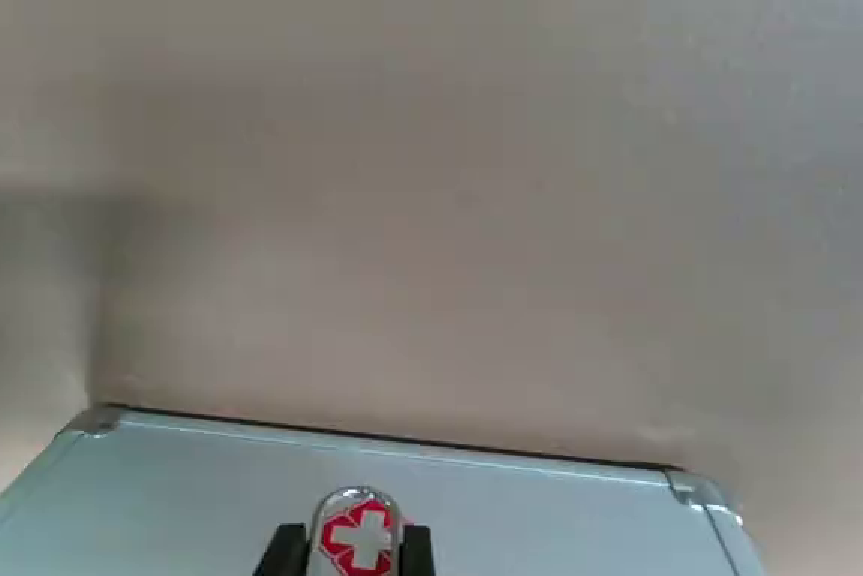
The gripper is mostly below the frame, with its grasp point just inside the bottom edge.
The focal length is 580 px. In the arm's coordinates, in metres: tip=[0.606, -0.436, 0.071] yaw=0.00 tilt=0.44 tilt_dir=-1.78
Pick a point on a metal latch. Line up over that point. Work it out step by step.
Metal latch: pixel (360, 542)
Where the gripper would land: (355, 556)
Error right in the picture: about 0.000 m
Error up in the picture: about -0.003 m
Picture right, in the arm's axes = (cos(yaw), sin(yaw)) = (cos(0.00), sin(0.00)) = (1.000, 0.000)
Picture up, in the arm's axes = (-sin(yaw), cos(yaw)) = (0.000, 1.000)
Move = error right * picture right + error up * picture up = 0.000 * (1.000, 0.000) + (-0.003) * (0.000, 1.000) = (0.000, -0.003) m
Target = tip + move = (0.606, -0.436) + (0.000, -0.003) = (0.606, -0.439) m
Distance to move = sqrt(0.000^2 + (-0.003)^2) = 0.003 m
Lined up to begin with (within 0.02 m)? 0.003 < 0.02, so yes
